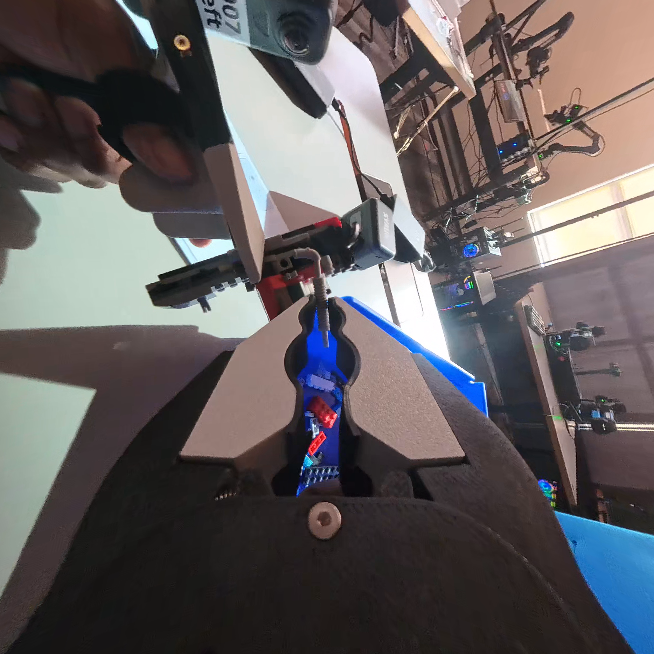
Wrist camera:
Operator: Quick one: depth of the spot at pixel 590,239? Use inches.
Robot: 108.4in.
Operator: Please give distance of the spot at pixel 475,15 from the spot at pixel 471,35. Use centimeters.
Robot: 15.1cm.
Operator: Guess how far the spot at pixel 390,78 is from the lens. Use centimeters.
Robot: 119.5cm.
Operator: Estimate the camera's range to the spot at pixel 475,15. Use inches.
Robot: 116.8in.
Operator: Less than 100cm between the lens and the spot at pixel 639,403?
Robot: No.
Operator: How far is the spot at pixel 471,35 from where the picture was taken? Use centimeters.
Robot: 303.5cm.
